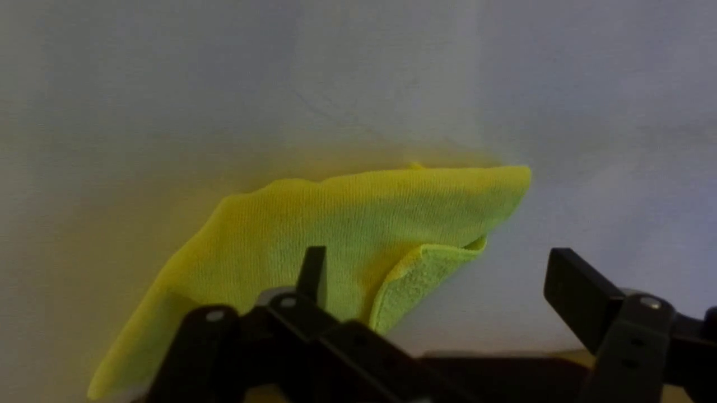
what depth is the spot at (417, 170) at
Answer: Approx. 0.239 m
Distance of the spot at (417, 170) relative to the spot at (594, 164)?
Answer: Approx. 0.122 m
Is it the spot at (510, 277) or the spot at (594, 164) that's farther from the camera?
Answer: The spot at (510, 277)
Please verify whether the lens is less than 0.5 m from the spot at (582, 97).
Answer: Yes
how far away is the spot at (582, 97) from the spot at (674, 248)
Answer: Approx. 0.149 m
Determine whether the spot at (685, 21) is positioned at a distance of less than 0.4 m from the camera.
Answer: Yes
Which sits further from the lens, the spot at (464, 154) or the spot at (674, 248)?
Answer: The spot at (674, 248)
